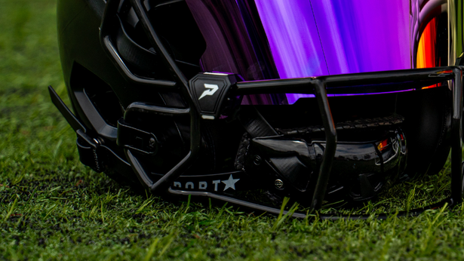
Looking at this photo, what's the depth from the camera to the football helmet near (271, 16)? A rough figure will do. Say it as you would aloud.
ninety-four centimetres
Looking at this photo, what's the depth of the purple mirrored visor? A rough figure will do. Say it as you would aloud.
ninety-five centimetres
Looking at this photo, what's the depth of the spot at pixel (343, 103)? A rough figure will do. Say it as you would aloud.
ninety-nine centimetres
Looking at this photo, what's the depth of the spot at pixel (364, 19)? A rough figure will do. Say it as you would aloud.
ninety-five centimetres
